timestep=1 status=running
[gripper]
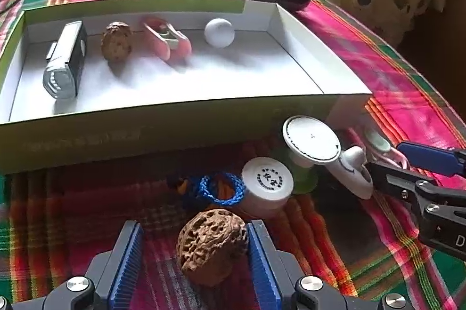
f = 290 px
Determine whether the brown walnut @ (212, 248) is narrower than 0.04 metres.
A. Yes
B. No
A. Yes
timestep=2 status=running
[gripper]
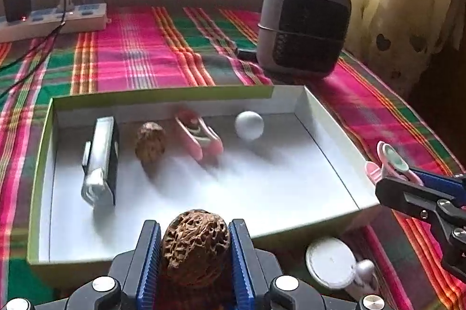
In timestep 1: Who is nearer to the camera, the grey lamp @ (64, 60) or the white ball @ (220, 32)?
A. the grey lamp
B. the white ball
A. the grey lamp
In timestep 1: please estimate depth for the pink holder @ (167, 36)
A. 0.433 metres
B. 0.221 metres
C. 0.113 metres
B. 0.221 metres
